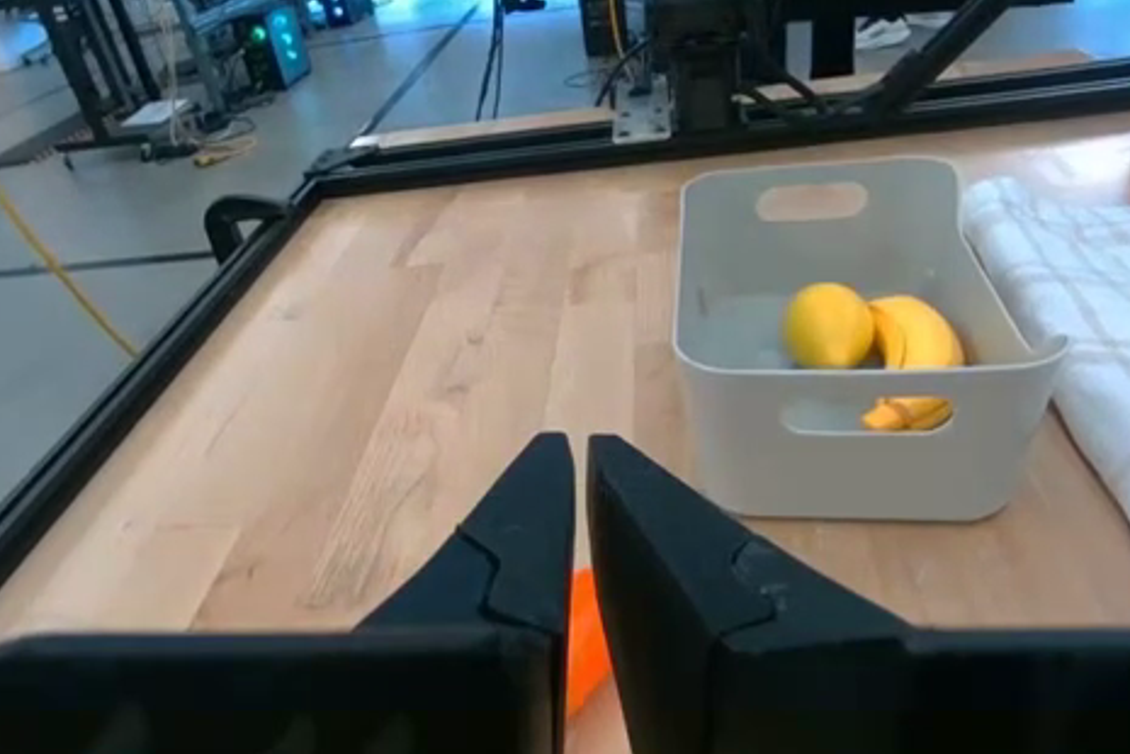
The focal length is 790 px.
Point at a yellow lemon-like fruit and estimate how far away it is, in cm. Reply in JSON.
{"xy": [827, 327], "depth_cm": 37.7}
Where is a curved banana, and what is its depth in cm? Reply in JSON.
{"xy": [919, 344], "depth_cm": 35.8}
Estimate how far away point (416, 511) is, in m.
0.369
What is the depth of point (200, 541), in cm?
37.8
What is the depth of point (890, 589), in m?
0.289
